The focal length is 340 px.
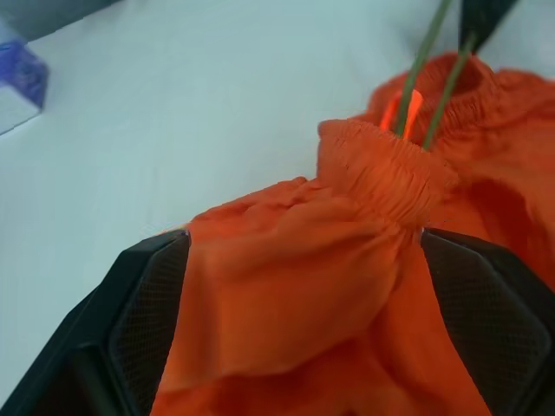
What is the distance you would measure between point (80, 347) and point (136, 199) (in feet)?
0.988

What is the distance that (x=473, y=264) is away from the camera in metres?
0.078

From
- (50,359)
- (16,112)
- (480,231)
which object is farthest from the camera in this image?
(16,112)

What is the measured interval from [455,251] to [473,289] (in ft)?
0.035

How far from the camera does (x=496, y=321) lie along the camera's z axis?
0.229 ft

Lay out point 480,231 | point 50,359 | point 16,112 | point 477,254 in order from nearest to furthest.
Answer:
point 50,359 < point 477,254 < point 480,231 < point 16,112

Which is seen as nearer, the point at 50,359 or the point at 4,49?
the point at 50,359

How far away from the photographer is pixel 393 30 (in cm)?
30.2

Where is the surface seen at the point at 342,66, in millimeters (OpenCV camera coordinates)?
(56, -126, 302)

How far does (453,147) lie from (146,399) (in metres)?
0.195

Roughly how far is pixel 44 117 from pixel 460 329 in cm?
61.4

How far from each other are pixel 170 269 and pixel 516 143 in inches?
7.49

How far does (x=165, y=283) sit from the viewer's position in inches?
3.23

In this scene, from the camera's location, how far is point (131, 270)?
0.231 ft

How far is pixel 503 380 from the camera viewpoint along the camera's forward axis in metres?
0.068

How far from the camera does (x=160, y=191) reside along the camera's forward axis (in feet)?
1.070

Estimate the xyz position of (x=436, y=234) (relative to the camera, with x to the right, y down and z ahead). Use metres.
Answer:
(0.045, 0.007, 0.098)

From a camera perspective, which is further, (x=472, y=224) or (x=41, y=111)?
(x=41, y=111)

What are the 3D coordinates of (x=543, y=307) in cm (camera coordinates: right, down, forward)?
(4.7, 1.8, 6.0)

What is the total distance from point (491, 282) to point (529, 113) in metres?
0.165

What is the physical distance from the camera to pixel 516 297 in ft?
0.209

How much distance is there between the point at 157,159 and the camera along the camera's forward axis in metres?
0.353

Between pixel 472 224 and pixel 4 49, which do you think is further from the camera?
pixel 4 49
